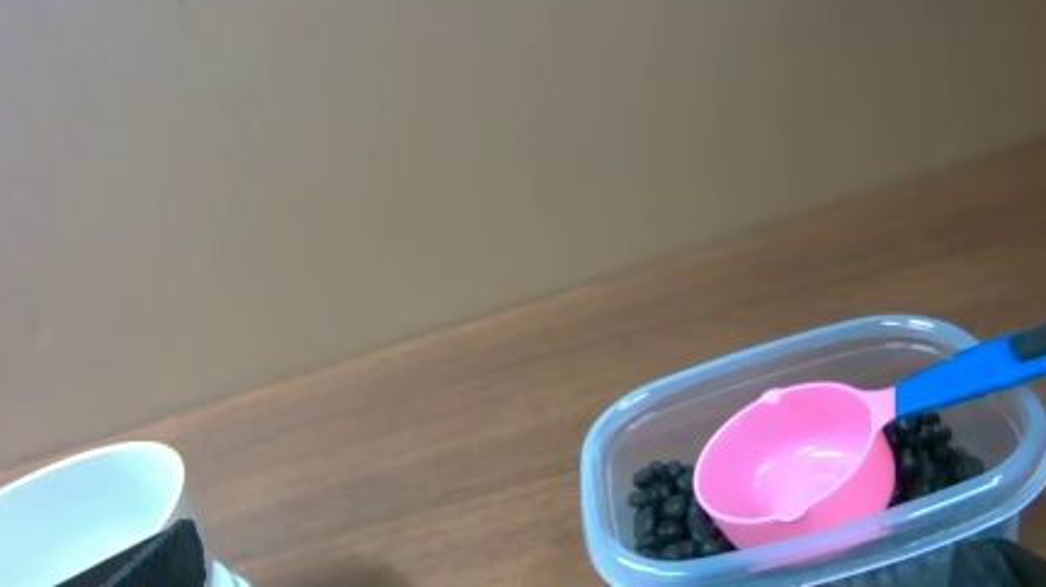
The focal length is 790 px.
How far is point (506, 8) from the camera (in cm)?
55.2
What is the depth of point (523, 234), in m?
0.62
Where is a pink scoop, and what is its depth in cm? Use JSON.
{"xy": [797, 469], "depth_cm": 30.9}
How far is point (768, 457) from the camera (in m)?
0.32
